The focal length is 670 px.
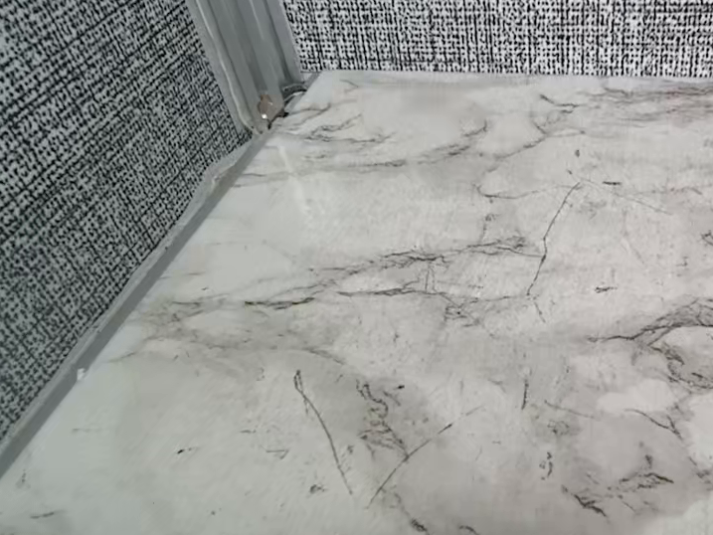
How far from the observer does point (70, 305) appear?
0.406m

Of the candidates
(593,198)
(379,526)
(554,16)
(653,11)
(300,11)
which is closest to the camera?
(379,526)

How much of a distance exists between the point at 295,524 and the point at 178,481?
0.049 metres

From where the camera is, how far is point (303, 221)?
1.153ft

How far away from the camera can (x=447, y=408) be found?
243 mm

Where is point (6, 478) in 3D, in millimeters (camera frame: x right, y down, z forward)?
(-117, 71, 275)

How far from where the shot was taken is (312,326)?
0.294 m

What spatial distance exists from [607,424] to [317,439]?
104 mm

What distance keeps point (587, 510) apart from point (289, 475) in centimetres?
10.3

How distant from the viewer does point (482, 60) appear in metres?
0.461

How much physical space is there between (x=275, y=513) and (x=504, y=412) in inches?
3.25

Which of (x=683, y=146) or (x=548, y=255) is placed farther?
(x=683, y=146)

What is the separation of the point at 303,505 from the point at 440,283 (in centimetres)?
10.6

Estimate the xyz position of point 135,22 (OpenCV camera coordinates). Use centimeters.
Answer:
(-11.7, -12.9, 44.6)

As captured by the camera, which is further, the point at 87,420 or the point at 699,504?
the point at 87,420

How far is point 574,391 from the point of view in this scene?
0.232 metres

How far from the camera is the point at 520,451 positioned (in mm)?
221

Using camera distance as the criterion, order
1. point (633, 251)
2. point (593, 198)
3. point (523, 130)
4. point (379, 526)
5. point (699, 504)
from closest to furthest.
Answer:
1. point (699, 504)
2. point (379, 526)
3. point (633, 251)
4. point (593, 198)
5. point (523, 130)

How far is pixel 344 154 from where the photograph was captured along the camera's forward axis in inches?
15.34

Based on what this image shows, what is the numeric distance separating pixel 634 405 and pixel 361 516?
0.330ft

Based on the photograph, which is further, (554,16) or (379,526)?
(554,16)

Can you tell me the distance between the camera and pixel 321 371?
0.274m

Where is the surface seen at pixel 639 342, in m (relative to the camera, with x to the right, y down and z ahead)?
(0.109, 0.027, 0.240)
